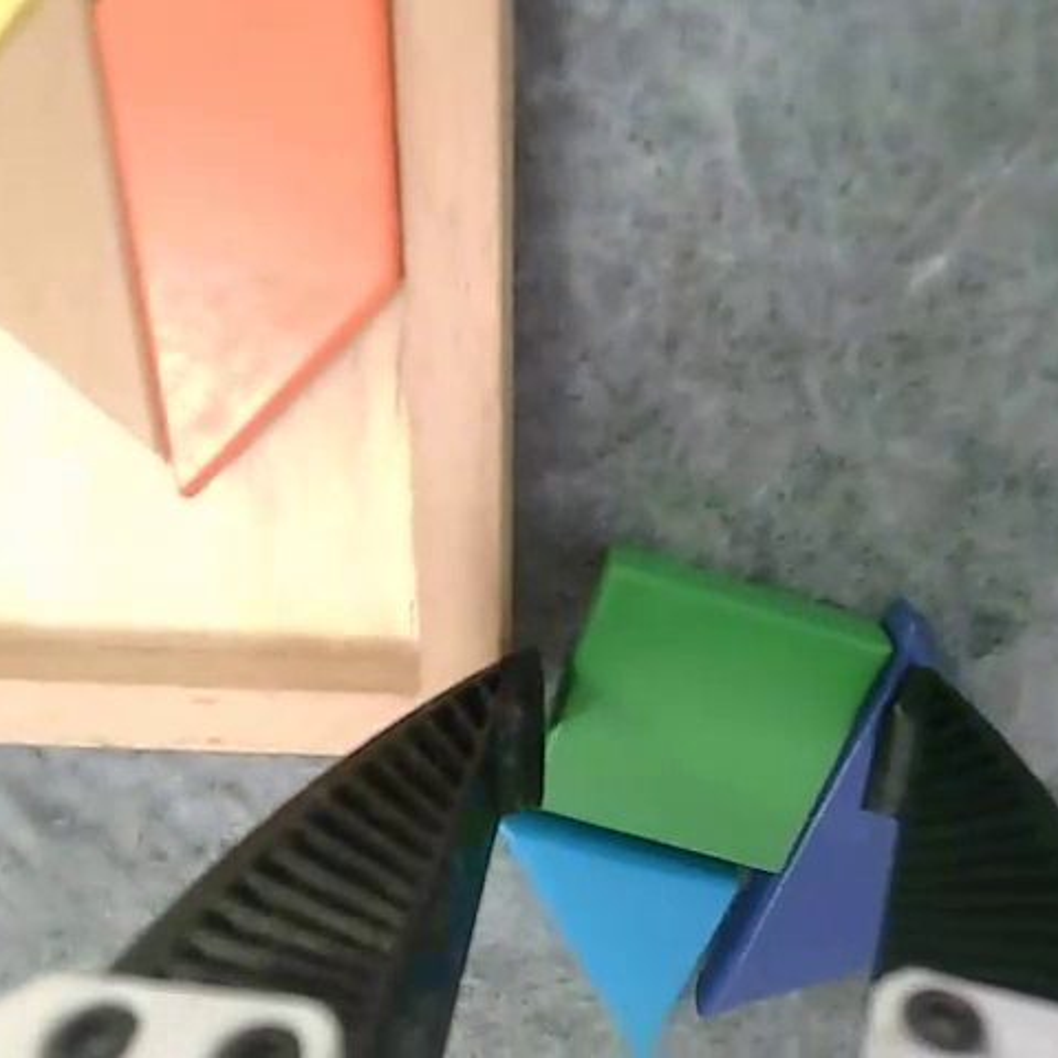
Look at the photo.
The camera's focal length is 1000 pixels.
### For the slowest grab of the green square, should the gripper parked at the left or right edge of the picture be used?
left

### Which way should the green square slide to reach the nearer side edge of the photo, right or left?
right

